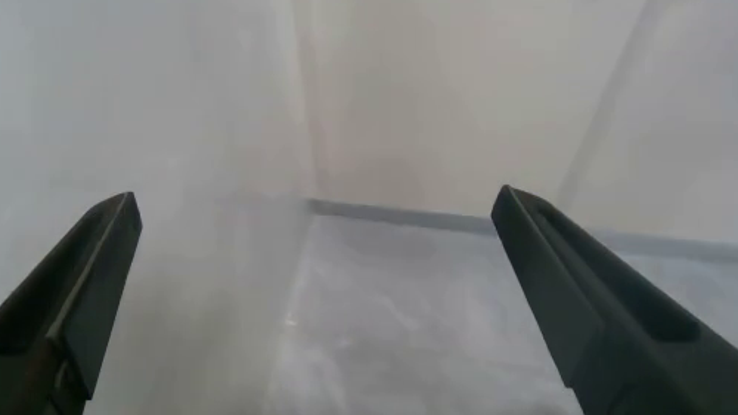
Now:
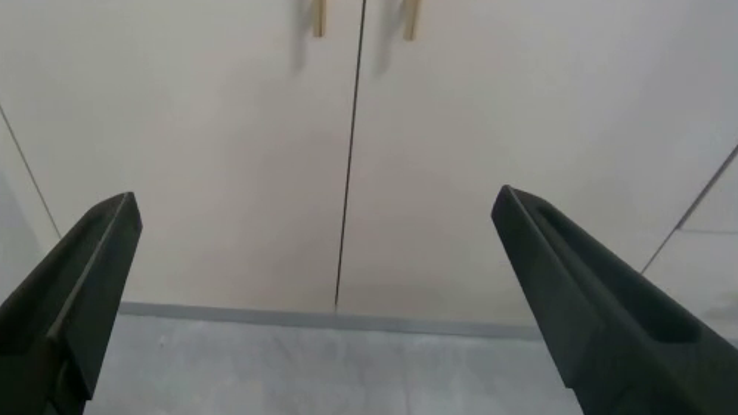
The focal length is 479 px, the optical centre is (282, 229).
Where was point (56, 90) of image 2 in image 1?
[358, 25]
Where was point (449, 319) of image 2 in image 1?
[657, 243]
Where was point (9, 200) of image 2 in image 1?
[288, 116]
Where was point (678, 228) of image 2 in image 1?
out of view
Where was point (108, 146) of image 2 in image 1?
[386, 73]
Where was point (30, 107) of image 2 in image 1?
[330, 38]
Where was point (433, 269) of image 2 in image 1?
[657, 194]
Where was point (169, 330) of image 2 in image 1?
[378, 235]
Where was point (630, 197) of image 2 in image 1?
out of view
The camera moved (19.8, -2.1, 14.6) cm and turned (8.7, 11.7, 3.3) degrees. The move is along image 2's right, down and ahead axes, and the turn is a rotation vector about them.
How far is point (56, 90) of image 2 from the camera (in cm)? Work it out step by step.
Same point in image 1: (358, 25)
Lens distortion: small
Without the rotation = (358, 25) rotated by (-8.7, -11.7, -3.3) degrees = (249, 107)
Disparity in x = 249 − 56 = 193 px
Pixels from centre = 249 − 282 = -33 px
Depth = (focal length × move right − pixels from centre × move ahead) / disparity = (479 × 19.8 − (-33) × 14.6) / 193 = (9484.2 − (-481.8)) / 193 = 9966 / 193 = 51.6 cm
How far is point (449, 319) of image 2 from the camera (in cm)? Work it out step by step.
Same point in image 1: (657, 243)
Lens distortion: too large to triangulate
Depth by eye ≈ 72.2 cm
